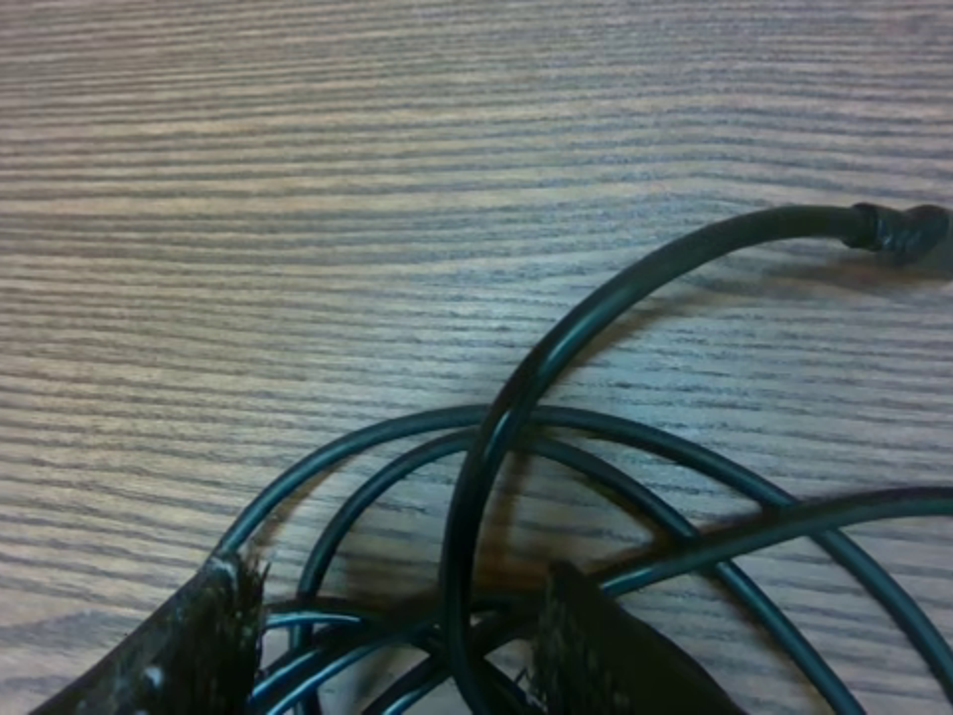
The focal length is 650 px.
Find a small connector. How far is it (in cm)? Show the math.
Location: (936, 239)
Endpoints: (920, 270), (936, 206)
Size in the image = √((936 - 920)² + (270 - 206)²) = 66 px
Real size ≈ 1.2 cm
Depth = focal length × real size / size in the image = 650 × 1.2 / 66 = 11.8 cm
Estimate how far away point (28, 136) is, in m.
0.175
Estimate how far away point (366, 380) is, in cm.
14.2
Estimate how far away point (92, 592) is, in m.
0.144
